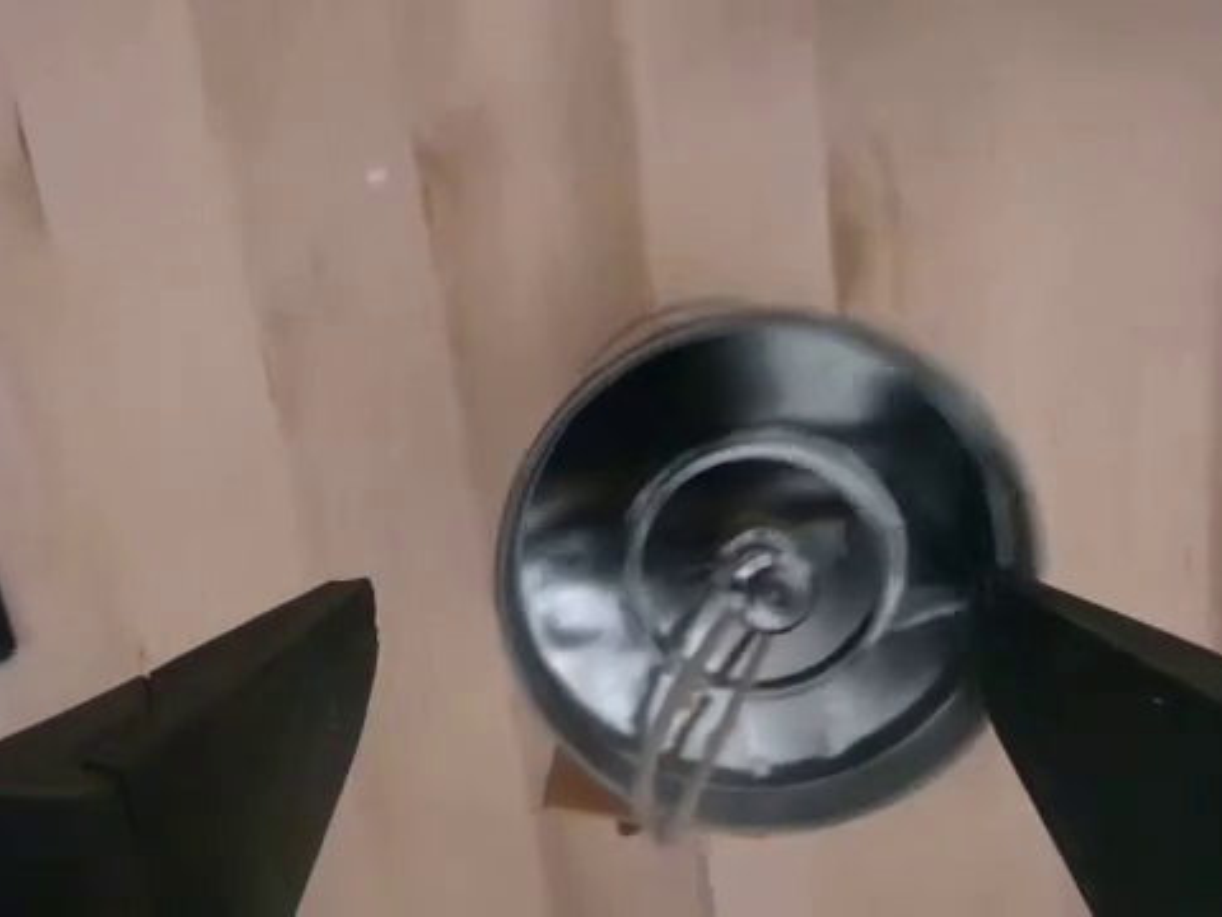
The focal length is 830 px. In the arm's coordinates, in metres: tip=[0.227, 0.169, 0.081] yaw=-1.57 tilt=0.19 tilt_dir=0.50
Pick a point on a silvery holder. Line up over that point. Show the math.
Silvery holder: at (749, 599)
Going straight down, the gripper lands at: (681, 581)
Offset right in the image ≈ 0.010 m
Offset up in the image ≈ -0.002 m
Image right, in the arm's axes = (cos(yaw), sin(yaw)) = (cos(-1.57), sin(-1.57)) = (0.001, -1.000)
Image up, in the arm's axes = (-sin(yaw), cos(yaw)) = (1.000, 0.001)
Move = offset right × image right + offset up × image up = 0.010 × (0.001, -1.000) + (-0.002) × (1.000, 0.001) = (-0.002, -0.010) m
Target = tip + move = (0.227, 0.169) + (-0.002, -0.010) = (0.225, 0.159) m
Length of the move = √((-0.002)² + (-0.010)²) = 0.010 m
Lined up before moving (within 0.02 m)? 0.010 < 0.02, so yes
